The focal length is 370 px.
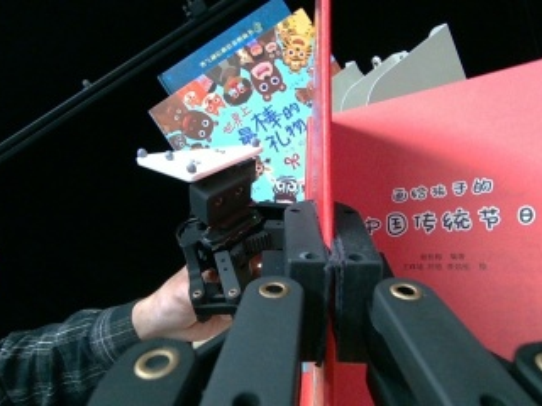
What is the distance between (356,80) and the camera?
50.1 centimetres

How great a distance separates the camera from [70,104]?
3.119ft

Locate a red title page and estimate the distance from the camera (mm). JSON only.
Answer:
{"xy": [498, 210], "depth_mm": 180}

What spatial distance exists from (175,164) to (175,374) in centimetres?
22.2

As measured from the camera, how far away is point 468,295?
17.9cm

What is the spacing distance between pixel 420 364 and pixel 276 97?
1.720 feet

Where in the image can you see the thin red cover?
[322,127]

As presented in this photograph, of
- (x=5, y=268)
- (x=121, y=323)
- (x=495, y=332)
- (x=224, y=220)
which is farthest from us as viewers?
(x=5, y=268)

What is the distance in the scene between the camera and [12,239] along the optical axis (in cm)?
109.2

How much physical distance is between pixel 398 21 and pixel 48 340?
1.164m

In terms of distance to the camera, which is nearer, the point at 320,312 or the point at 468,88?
the point at 320,312

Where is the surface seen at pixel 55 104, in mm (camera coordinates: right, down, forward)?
(-578, -266, 999)

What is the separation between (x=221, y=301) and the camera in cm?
23.1

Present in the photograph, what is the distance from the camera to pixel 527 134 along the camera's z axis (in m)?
0.179

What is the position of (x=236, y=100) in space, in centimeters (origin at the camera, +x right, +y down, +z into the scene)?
(-5.1, -15.2, 54.9)

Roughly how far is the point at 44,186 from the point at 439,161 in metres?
1.129

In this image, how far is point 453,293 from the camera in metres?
0.183

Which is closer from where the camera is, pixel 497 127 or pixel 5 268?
pixel 497 127

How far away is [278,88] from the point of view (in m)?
0.542
